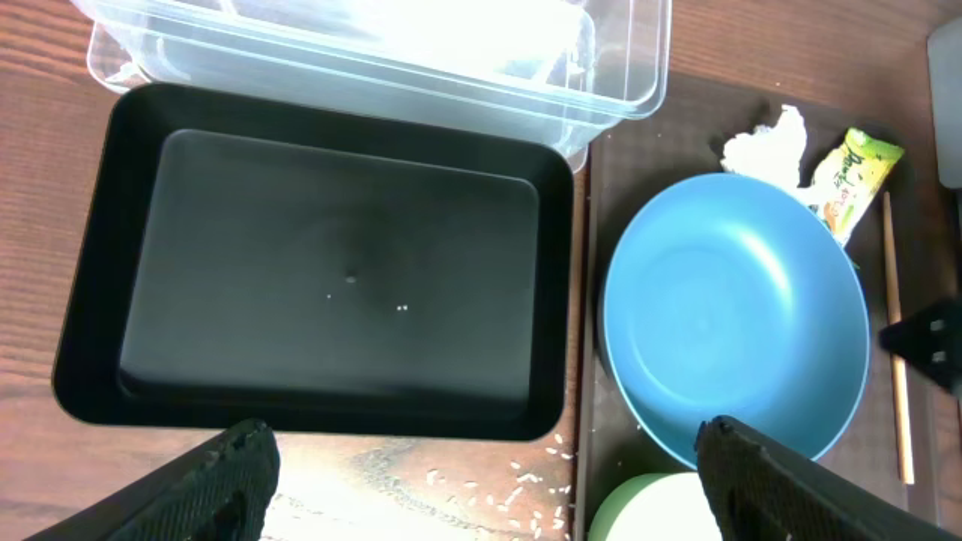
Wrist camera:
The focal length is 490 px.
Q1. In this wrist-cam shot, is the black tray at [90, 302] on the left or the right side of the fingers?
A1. left

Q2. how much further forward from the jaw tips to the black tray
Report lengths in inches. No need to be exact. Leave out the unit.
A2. 6

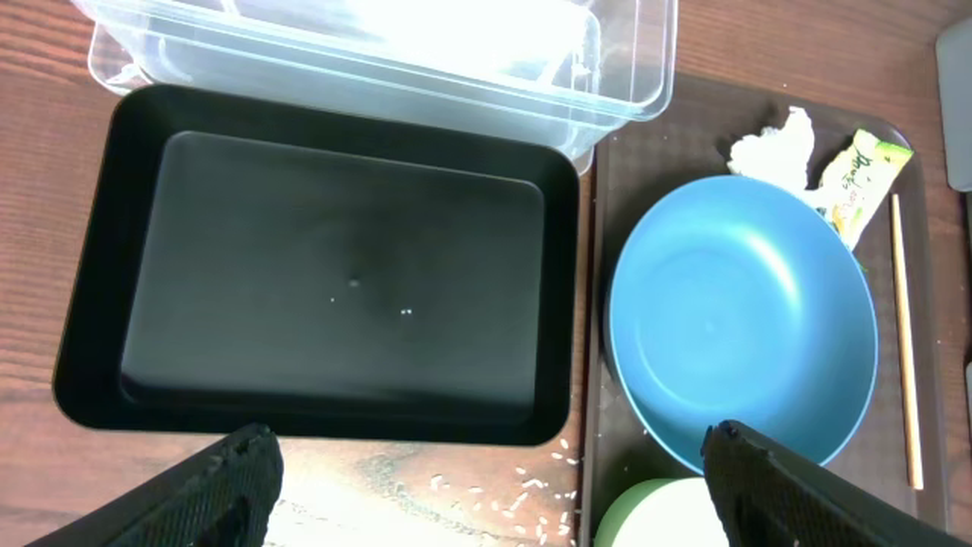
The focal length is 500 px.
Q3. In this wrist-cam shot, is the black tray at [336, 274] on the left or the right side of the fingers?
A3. left

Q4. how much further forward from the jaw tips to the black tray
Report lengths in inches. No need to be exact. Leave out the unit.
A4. 8

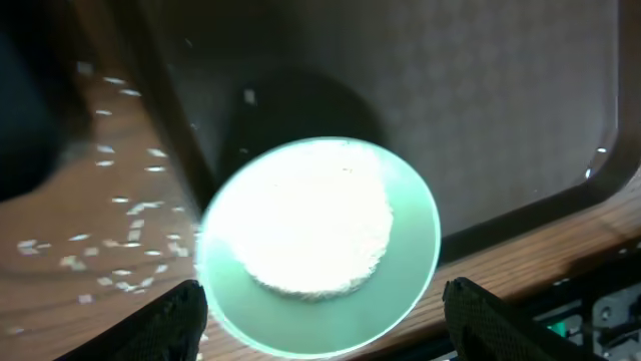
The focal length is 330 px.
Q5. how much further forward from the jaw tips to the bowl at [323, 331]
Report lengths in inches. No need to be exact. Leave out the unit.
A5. 2

